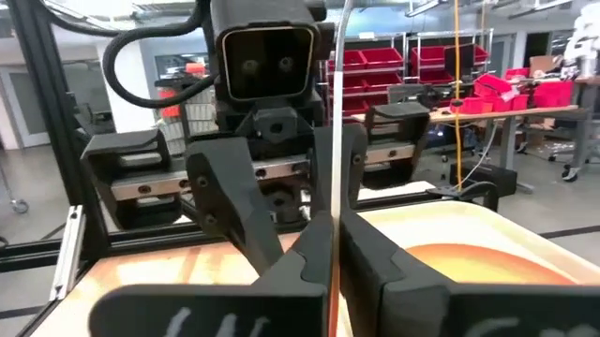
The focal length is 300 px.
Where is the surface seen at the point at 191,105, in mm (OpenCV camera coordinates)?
(-863, -514, 2378)

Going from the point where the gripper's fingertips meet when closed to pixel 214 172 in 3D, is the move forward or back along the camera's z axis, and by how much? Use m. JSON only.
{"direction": "forward", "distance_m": 0.032}

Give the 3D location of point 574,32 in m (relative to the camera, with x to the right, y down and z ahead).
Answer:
(2.131, -1.079, 2.336)

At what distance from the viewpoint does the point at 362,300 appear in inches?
2.77

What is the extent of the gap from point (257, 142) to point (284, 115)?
2.2 centimetres

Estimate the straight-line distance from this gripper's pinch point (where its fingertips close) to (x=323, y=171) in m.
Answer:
0.041

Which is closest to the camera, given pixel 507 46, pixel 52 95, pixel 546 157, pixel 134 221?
pixel 134 221

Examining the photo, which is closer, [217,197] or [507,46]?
[217,197]

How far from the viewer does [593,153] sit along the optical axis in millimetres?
2864

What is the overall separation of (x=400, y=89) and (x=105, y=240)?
237.6 cm

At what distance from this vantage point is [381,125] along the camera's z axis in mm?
188

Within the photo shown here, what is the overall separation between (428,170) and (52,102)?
3.009 m

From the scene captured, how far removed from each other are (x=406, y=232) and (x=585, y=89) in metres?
2.852

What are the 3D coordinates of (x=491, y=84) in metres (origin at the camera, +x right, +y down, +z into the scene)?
(1.478, -0.665, 2.321)

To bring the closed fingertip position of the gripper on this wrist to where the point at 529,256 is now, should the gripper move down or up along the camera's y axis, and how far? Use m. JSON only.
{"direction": "down", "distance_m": 0.104}

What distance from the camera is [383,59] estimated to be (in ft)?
11.369

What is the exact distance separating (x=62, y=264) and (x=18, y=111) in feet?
16.278

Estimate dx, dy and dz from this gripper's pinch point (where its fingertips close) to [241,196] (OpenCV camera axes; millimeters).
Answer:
(-38, -7, 29)

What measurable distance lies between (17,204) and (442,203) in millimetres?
3659

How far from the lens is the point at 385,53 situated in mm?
3452

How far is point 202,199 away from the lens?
152 mm

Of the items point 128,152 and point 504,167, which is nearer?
point 128,152

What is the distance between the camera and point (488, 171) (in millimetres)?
2494

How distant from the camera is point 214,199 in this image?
148 millimetres

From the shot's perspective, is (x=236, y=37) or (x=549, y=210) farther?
(x=549, y=210)

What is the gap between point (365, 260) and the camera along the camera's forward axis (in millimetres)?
68

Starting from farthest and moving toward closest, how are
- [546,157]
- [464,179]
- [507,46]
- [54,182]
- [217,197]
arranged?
[507,46] > [54,182] > [546,157] > [464,179] > [217,197]
